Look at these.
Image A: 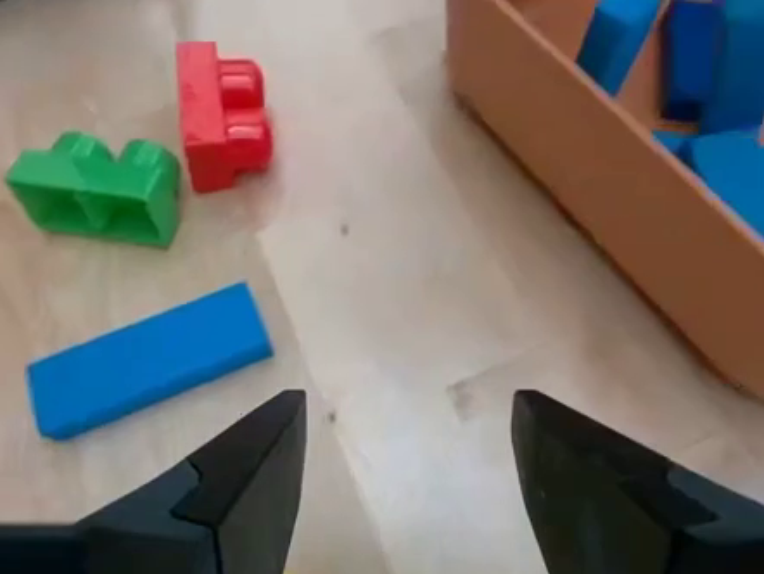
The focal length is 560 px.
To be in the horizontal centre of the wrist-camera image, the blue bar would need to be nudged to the right.
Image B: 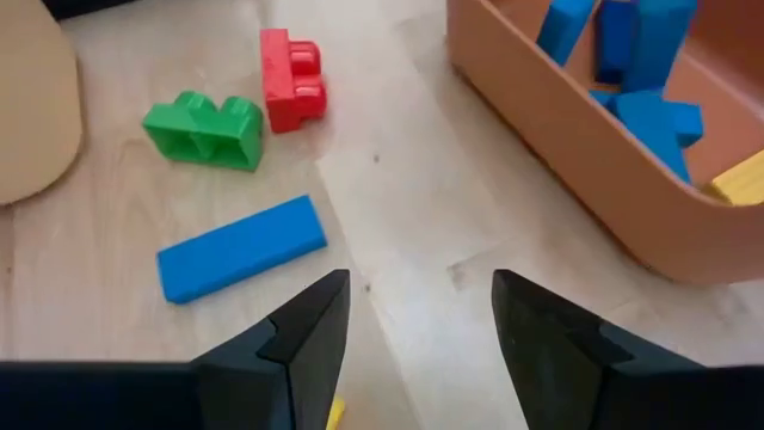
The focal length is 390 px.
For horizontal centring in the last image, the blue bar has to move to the right.
